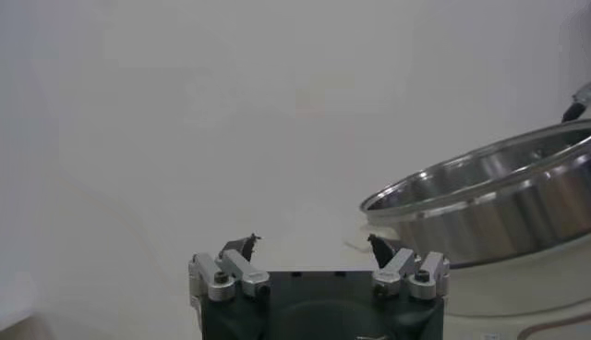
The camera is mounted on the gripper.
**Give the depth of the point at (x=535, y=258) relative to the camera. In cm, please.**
Around 25.7 cm

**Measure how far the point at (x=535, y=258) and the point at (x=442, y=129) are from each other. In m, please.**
Around 0.511 m

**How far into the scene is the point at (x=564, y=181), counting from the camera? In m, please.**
Around 0.245 m

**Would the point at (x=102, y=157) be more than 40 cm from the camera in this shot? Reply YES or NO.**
YES

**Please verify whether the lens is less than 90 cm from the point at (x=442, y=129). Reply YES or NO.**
YES

